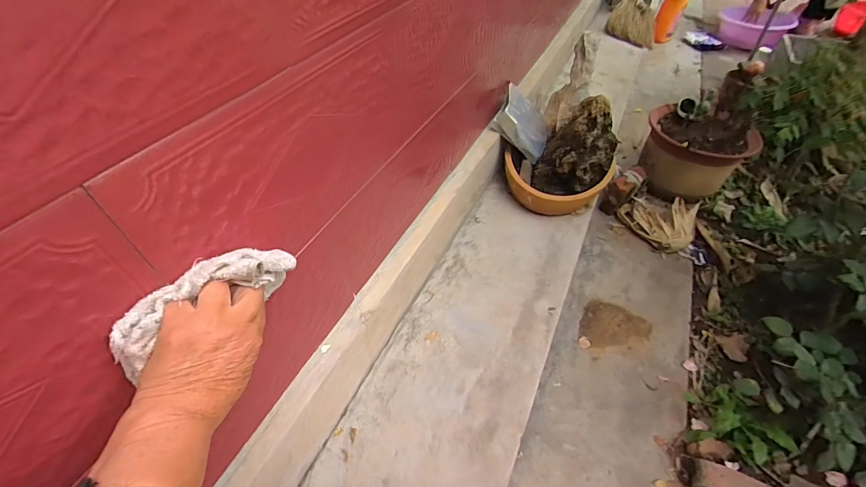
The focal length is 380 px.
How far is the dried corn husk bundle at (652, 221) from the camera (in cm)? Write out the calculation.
Endpoints: (615, 213), (696, 213)
Actual span ≈ 24.8 cm
Span in the image = 696 − 615 = 81 px
Distance from the camera = focal length × actual span ÷ span in the image = 380 × 24.8 ÷ 81 = 116.3 cm
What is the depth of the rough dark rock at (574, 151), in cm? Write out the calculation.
Endpoints: (605, 96), (552, 194)
Actual span ≈ 28.5 cm
Span in the image = √((605 − 552)² + (194 − 96)²) = 111 px
Distance from the camera = focal length × actual span ÷ span in the image = 380 × 28.5 ÷ 111 = 97.6 cm
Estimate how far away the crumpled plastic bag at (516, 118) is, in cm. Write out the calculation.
Endpoints: (509, 83), (533, 163)
Actual span ≈ 23.6 cm
Span in the image = √((533 − 509)² + (163 − 83)²) = 84 px
Distance from the camera = focal length × actual span ÷ span in the image = 380 × 23.6 ÷ 84 = 106.8 cm
